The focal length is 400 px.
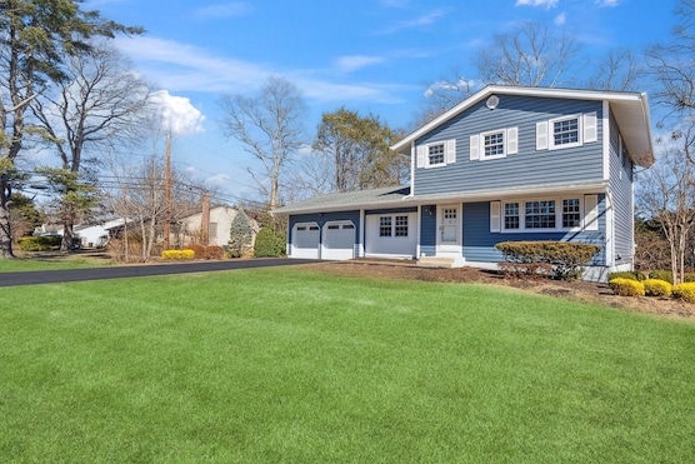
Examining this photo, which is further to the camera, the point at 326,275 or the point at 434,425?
the point at 326,275

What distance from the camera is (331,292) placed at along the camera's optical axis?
8.94m

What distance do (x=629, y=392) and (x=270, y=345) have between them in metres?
4.12

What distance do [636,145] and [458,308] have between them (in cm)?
1364

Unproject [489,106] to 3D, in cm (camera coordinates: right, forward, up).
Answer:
(517, 1439, 455)

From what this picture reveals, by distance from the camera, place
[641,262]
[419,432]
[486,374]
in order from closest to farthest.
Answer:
[419,432] < [486,374] < [641,262]

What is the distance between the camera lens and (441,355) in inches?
191

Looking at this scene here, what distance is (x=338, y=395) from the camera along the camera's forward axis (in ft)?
12.7

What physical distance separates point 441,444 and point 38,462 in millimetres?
3047

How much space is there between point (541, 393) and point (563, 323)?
9.33 ft

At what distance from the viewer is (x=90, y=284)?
10.8m

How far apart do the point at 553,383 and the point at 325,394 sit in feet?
7.69

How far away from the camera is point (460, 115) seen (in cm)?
1520

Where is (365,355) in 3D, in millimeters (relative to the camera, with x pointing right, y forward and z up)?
(228, 4942, -1545)

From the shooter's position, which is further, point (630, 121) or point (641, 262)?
point (641, 262)

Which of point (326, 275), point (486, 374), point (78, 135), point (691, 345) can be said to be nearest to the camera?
point (486, 374)

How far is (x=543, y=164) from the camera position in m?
13.0

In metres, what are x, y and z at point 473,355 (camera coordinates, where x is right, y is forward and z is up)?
(1.54, 4.81, -1.52)

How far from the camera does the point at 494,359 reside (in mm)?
4688

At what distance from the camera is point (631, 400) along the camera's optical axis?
3.66m

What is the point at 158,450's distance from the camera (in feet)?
10.2

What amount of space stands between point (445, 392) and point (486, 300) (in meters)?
4.33

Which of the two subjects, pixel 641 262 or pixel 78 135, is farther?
pixel 78 135
